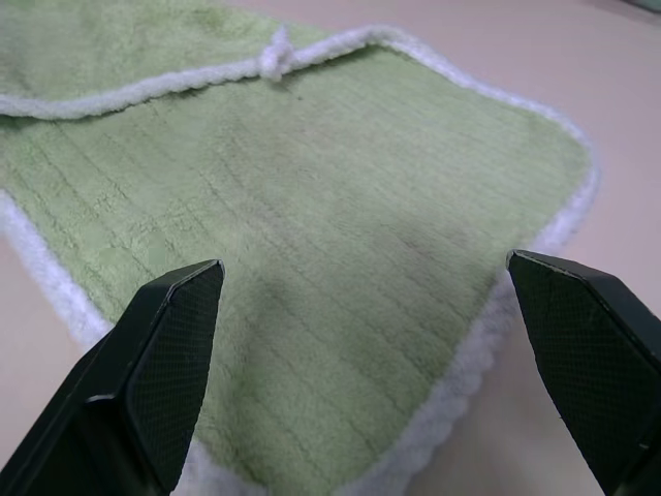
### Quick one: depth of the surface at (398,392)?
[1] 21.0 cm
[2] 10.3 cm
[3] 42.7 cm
2

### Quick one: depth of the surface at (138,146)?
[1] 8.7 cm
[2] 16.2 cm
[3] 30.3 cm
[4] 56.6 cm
2

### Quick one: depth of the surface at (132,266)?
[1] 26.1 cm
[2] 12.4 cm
2

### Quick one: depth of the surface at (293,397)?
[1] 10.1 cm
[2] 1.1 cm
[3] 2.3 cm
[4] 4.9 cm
1

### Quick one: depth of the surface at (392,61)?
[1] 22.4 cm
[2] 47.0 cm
1

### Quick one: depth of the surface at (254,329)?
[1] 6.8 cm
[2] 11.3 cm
2

